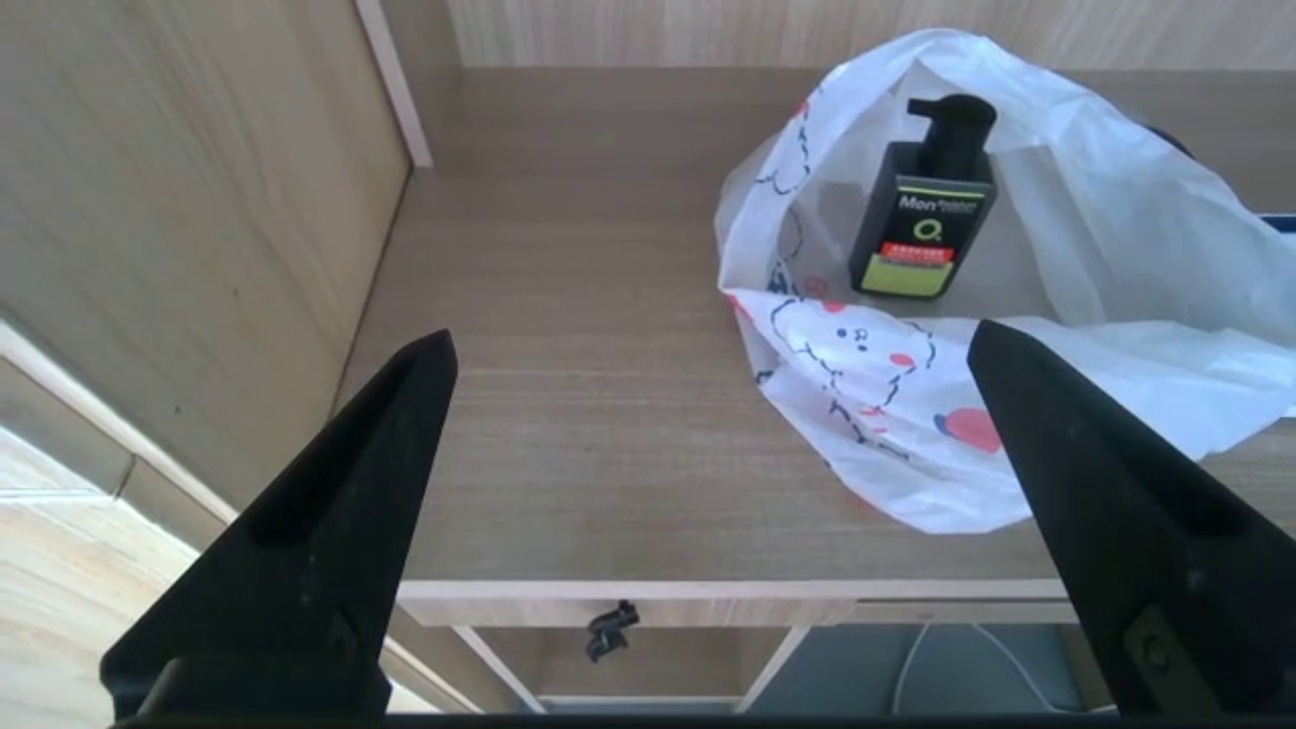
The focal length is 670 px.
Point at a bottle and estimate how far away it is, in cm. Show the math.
Location: (934, 191)
Endpoints: (898, 294), (968, 96)
Apparent size = sqrt((968 - 898)^2 + (294 - 96)^2) = 210 px
Actual size ≈ 12.9 cm
Distance from the camera = focal length * actual size / apparent size = 670 * 12.9 / 210 = 41.2 cm
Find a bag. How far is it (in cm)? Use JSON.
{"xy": [1126, 264], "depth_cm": 41.1}
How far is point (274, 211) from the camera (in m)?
0.336
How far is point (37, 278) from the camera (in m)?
0.209
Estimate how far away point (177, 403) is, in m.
0.272
